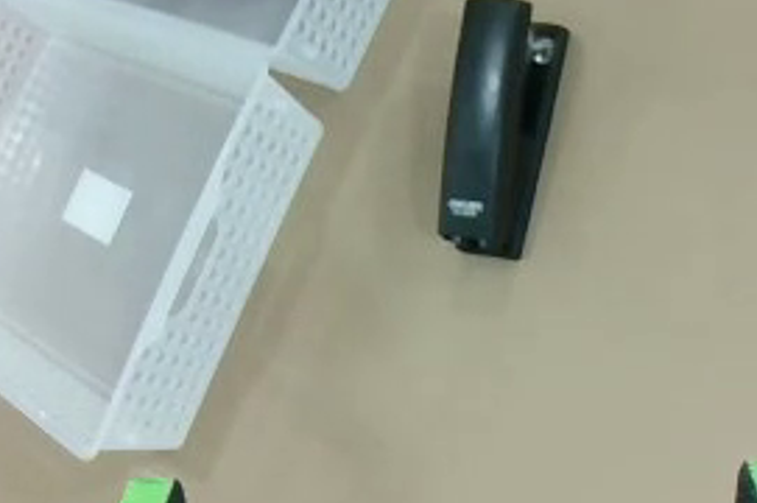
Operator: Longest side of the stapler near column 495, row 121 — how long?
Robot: It's about 4.6 in long.
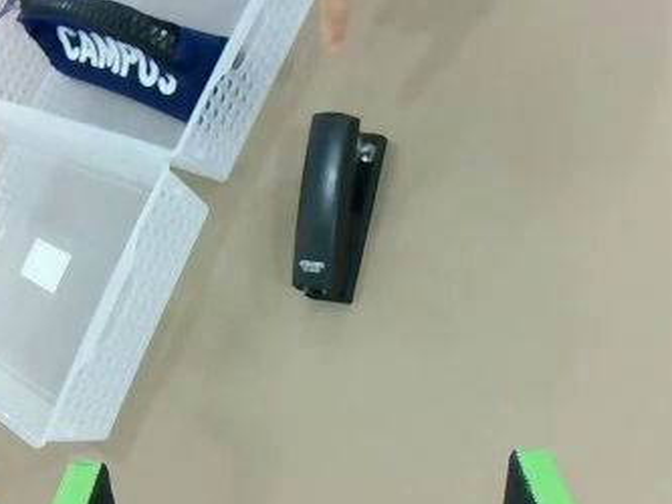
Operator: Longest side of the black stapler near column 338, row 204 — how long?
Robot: It's about 4.5 in long.
